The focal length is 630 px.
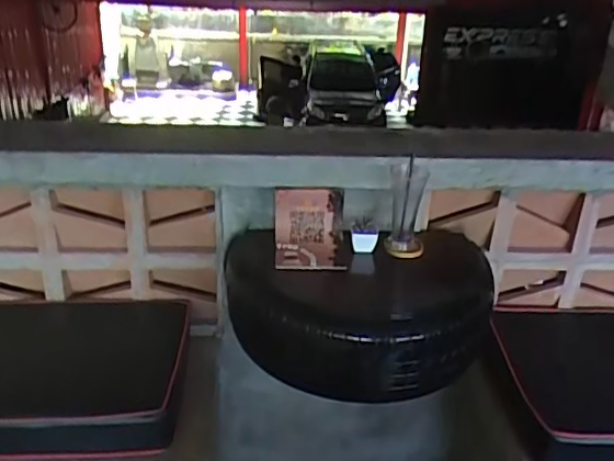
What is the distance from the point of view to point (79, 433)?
3.749 ft

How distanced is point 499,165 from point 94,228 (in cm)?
85.6

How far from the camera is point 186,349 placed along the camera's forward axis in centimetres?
144.0

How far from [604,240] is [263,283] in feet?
2.942

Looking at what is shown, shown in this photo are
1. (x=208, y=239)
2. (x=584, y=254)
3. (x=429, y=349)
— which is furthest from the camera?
(x=584, y=254)

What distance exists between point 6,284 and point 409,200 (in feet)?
2.940

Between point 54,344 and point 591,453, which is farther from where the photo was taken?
point 54,344

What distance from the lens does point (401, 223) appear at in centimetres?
142.5

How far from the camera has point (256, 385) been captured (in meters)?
1.556

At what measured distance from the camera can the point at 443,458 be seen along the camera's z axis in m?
1.773

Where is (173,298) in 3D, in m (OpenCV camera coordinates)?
(-0.307, 0.155, 1.442)

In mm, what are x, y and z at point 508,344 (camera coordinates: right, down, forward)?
(526, 297, 1634)

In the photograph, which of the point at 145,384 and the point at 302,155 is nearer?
the point at 302,155

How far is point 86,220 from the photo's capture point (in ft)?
4.237

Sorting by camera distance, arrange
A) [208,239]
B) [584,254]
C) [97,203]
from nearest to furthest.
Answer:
1. [97,203]
2. [208,239]
3. [584,254]

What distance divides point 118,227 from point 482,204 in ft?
2.701

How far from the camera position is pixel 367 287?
1.286 meters

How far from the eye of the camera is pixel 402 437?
170.9 centimetres

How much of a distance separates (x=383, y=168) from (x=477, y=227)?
360mm

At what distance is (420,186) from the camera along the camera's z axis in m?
1.305

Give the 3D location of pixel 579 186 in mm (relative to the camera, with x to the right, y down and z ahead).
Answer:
(607, -99, 1393)

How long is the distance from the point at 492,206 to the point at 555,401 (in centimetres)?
64.1

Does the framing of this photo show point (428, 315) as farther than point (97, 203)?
No
